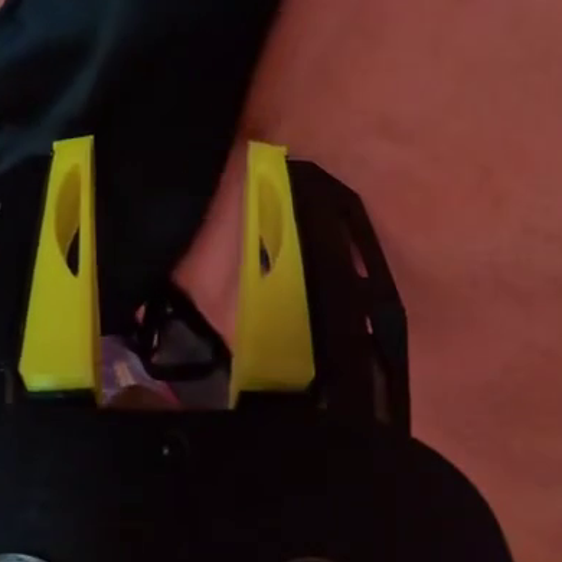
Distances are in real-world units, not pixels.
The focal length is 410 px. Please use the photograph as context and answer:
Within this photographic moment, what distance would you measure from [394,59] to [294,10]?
3.4 cm

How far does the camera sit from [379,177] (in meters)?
0.102

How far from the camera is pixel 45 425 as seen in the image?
5.3 cm

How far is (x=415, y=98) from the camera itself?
0.280ft

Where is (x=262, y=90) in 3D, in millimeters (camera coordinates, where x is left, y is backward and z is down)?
(4, -118, -59)

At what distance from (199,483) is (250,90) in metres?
0.112

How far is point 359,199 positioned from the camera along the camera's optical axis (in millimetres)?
106

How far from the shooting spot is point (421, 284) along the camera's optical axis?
0.106 metres

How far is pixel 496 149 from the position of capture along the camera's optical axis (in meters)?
0.078

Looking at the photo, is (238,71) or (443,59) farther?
(238,71)

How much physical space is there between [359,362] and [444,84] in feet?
0.191

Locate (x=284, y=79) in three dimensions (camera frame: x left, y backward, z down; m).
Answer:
(-0.003, -0.110, -0.057)

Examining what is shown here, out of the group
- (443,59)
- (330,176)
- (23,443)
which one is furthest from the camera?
(330,176)

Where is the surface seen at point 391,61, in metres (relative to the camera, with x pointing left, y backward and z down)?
(-0.028, -0.085, -0.047)

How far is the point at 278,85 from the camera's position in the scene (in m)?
0.113

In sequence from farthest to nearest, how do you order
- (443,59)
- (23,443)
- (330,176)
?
(330,176) > (443,59) > (23,443)

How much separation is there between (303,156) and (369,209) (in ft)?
0.086

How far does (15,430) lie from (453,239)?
0.306ft

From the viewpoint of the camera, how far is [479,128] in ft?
0.258

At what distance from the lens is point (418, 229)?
3.95 inches

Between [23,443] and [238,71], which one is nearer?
[23,443]

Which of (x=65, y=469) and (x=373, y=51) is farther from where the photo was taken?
(x=373, y=51)
